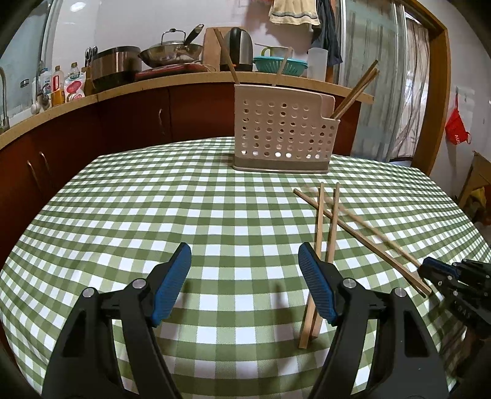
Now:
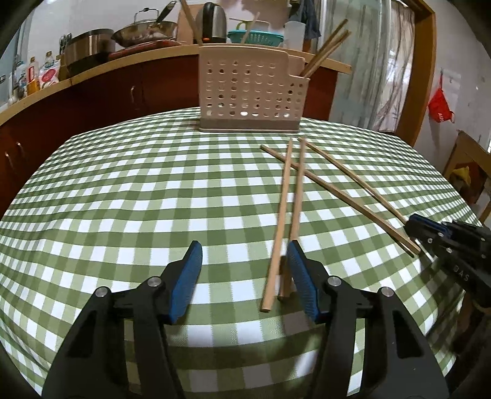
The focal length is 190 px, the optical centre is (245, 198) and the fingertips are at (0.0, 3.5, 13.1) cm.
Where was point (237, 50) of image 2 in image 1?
[273, 91]
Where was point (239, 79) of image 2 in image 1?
[275, 120]
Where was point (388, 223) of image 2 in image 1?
[405, 268]
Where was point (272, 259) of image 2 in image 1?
[308, 306]
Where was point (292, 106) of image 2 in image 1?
[323, 148]
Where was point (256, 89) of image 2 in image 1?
[290, 131]
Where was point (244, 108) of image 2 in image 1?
[278, 149]
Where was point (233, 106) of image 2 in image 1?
[267, 147]
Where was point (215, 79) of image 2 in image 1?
[251, 119]
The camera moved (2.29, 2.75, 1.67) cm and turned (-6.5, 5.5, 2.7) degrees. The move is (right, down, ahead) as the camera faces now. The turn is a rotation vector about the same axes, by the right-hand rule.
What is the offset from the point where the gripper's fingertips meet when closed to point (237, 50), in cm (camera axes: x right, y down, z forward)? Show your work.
In image 1: (273, 91)
Lens distortion: too large to triangulate
Depth by eye ≈ 21.4 cm
Right of the camera ≈ -1.1 cm
Down from the camera ≈ -21.4 cm
From the fingertips = (right, down, depth) − fingertips = (-1.1, -21.4, 21.4) − (0.0, 3.5, 13.1) = (-1.1, -24.9, 8.3) cm
Is that point where the fingertips would close? no
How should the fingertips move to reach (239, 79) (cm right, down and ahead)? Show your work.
In image 1: (275, 120)
Lens distortion: too large to triangulate
Depth by eye ≈ 24.7 cm
Right of the camera ≈ -0.9 cm
Down from the camera ≈ -18.1 cm
From the fingertips = (right, down, depth) − fingertips = (-0.9, -18.1, 24.7) − (0.0, 3.5, 13.1) = (-0.9, -21.6, 11.6) cm
Is that point where the fingertips would close? no
